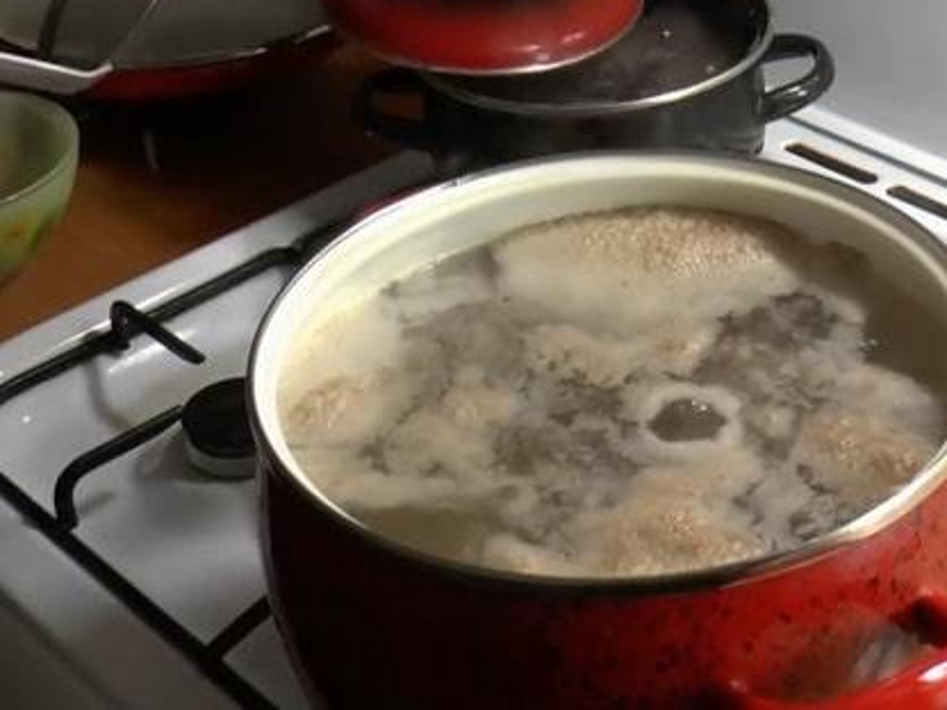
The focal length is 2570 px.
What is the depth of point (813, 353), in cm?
104.3
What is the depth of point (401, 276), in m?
1.080
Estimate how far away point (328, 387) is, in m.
1.023
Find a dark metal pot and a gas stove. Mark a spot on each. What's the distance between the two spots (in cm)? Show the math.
Dark metal pot: pixel (618, 85), depth: about 127.2 cm
Gas stove: pixel (167, 567), depth: about 112.0 cm
Difference across the image: about 29.3 cm
Depth difference = 127.2 - 112.0 = 15.2 cm
Distance = sqrt(difference across the image^2 + depth difference^2) = sqrt(29.3^2 + 15.2^2) = 33.0 cm
